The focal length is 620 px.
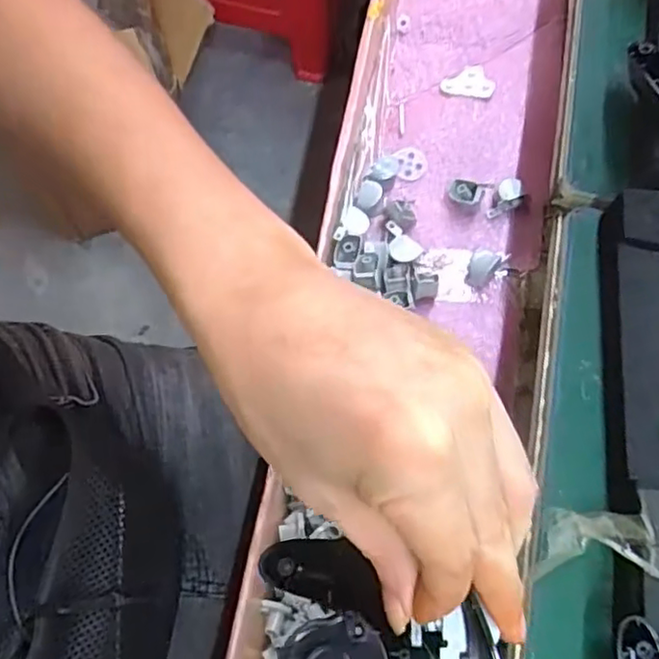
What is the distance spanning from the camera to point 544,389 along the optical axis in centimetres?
36.9

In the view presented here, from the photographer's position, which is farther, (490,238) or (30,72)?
(490,238)

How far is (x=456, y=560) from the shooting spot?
0.193 meters

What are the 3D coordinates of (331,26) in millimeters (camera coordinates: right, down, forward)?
(5, -597, 1227)

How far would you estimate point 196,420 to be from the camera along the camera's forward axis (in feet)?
1.609

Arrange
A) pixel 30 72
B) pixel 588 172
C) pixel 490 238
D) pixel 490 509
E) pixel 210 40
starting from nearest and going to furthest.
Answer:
pixel 490 509, pixel 30 72, pixel 588 172, pixel 490 238, pixel 210 40

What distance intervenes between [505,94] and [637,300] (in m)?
0.260

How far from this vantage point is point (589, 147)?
0.413 meters

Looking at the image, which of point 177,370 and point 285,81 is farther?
point 285,81

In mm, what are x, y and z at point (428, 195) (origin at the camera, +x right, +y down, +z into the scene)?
(81, -110, 510)

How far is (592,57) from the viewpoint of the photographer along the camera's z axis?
0.437 m

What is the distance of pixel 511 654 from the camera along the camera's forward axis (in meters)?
0.321

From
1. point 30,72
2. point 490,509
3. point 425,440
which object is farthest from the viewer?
point 30,72

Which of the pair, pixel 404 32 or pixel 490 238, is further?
pixel 404 32

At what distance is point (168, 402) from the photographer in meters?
0.491

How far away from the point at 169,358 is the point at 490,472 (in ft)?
1.246

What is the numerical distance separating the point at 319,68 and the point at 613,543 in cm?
117.9

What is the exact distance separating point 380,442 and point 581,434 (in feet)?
0.710

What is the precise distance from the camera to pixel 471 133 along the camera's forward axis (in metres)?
0.523

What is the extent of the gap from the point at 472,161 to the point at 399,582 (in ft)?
1.257

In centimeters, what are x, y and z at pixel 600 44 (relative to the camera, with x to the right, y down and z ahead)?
(19.1, -20.0, 43.8)

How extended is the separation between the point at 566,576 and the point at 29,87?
357mm

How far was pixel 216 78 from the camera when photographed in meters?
1.263
